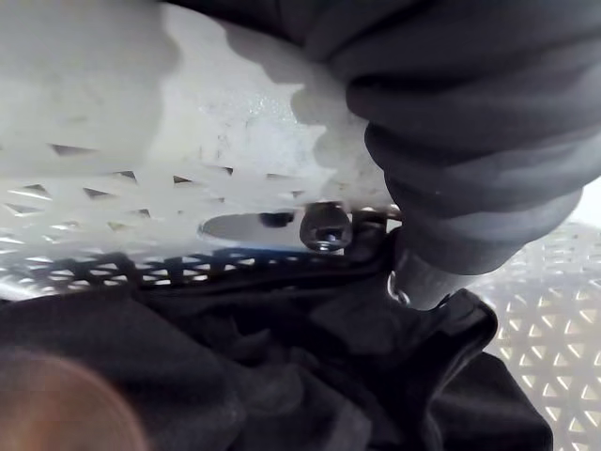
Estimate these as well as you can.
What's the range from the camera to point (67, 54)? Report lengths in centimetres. about 4.7 centimetres
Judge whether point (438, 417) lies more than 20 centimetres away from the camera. nope
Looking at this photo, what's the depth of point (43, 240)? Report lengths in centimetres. about 9.4 centimetres
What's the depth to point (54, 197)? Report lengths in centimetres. about 7.7 centimetres
